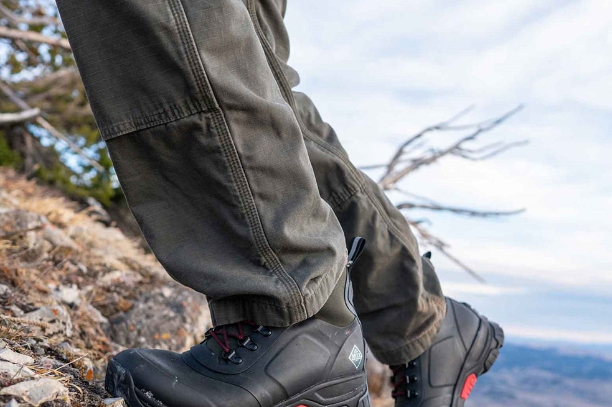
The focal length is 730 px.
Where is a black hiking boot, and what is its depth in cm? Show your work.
Location: (250, 375)
Endpoints: (112, 394), (363, 348)
Apparent span = √((363 - 112)² + (394 - 348)²) = 255 px
True span ≈ 31.0 cm
Distance from the camera = focal length × true span / apparent span = 730 × 31.0 / 255 = 88.7 cm
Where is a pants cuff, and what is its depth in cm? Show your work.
Location: (272, 308)
Endpoints: (211, 317), (332, 290)
Apparent span = √((332 - 211)² + (317 - 290)²) = 124 px
True span ≈ 14.9 cm
Distance from the camera = focal length × true span / apparent span = 730 × 14.9 / 124 = 87.7 cm
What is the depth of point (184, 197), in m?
0.856
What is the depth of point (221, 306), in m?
0.874
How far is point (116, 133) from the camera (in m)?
0.824
